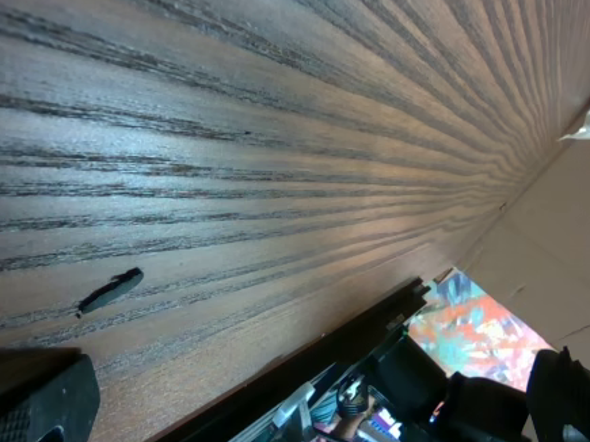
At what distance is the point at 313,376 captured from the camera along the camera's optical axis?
0.28 metres

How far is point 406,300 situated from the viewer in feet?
1.45

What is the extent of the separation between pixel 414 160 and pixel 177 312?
0.10 metres

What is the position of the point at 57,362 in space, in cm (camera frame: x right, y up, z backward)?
(-4.9, -2.9, -9.2)

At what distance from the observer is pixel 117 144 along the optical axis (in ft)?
0.20

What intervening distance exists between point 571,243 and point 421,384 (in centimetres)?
47.3

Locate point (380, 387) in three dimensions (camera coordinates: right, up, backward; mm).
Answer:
(75, -145, -381)

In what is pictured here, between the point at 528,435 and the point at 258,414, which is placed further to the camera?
the point at 528,435

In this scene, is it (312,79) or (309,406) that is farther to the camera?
(309,406)

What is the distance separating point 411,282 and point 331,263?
30.8 cm

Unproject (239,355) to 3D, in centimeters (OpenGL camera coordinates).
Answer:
(-2.4, -5.9, -19.2)

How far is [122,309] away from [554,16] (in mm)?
178

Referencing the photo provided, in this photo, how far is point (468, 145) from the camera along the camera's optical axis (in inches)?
8.37

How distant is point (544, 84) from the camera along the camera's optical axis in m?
0.24

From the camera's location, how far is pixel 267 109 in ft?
0.26

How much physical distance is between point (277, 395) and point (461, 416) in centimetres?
17.6

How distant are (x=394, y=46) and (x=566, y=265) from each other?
29.25 inches

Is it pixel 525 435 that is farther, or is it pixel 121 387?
pixel 525 435

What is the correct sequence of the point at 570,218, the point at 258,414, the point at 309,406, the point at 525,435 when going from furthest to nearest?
1. the point at 570,218
2. the point at 525,435
3. the point at 309,406
4. the point at 258,414

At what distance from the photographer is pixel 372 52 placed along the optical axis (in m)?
0.09

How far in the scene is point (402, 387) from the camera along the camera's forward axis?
14.71 inches

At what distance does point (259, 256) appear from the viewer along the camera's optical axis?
0.419 ft

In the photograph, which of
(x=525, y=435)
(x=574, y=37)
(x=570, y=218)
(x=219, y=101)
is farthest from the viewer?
(x=570, y=218)
